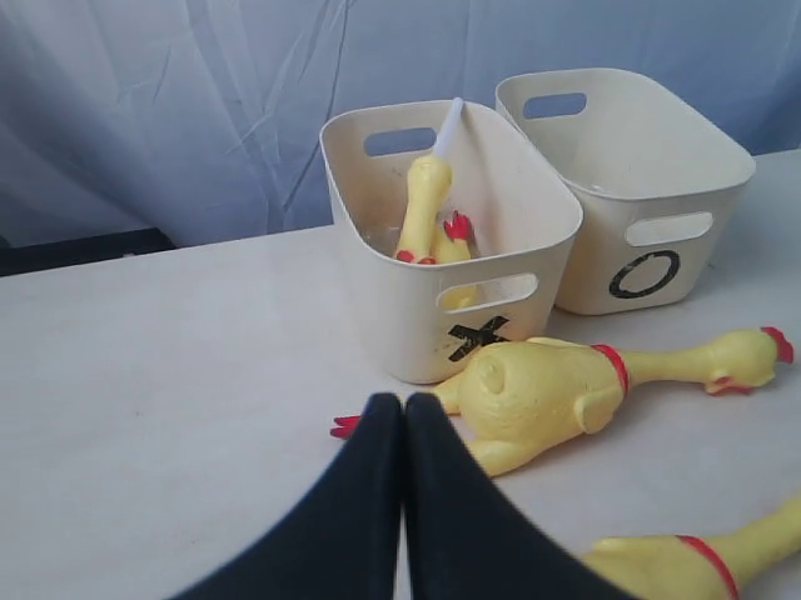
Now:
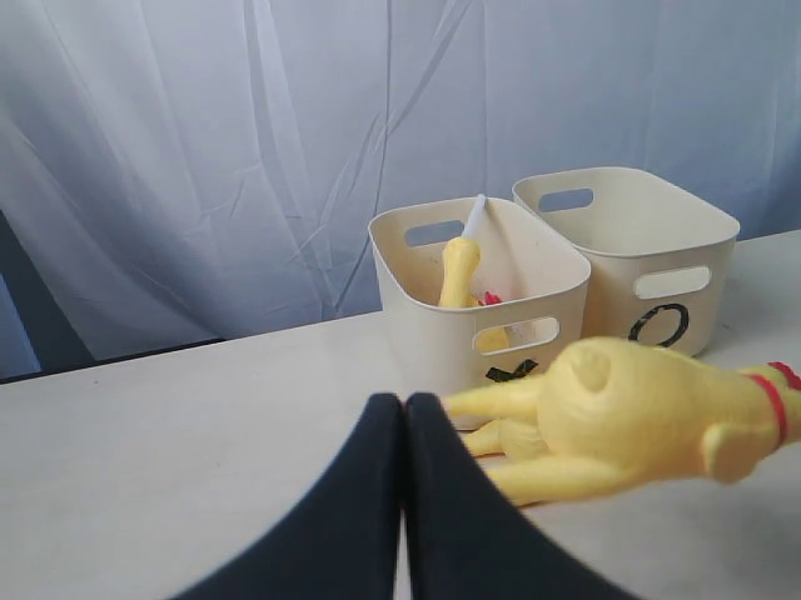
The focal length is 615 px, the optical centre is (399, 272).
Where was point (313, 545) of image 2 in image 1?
on the gripper
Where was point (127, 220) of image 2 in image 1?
[28, 93]
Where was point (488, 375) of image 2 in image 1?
[452, 332]
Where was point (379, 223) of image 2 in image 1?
[333, 129]
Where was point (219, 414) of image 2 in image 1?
[141, 348]
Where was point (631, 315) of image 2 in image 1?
[617, 261]
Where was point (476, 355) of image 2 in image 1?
[439, 313]
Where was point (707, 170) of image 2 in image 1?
[712, 71]
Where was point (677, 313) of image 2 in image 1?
[668, 260]
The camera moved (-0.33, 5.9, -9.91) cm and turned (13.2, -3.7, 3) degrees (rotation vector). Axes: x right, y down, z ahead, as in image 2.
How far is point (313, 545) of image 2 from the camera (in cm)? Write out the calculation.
In image 1: it moves with the camera, so can't triangulate
Depth ~ 6.8 cm
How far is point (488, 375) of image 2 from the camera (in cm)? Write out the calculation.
In image 1: (452, 332)
Lens distortion: small
With the camera's turn undone = (452, 332) rotated by (-13.2, 3.7, -3) degrees = (503, 478)
Shift in y = 478 - 375 = 103 px
Pixels from centre = 478 - 272 = 206 px
Depth = (focal length * move down - pixels from centre * move ahead) / shift = (615 * 5.9 - 206 * (-9.91)) / 103 = (3628.5 - (-2041.46)) / 103 = 5669.96 / 103 = 55.0 cm
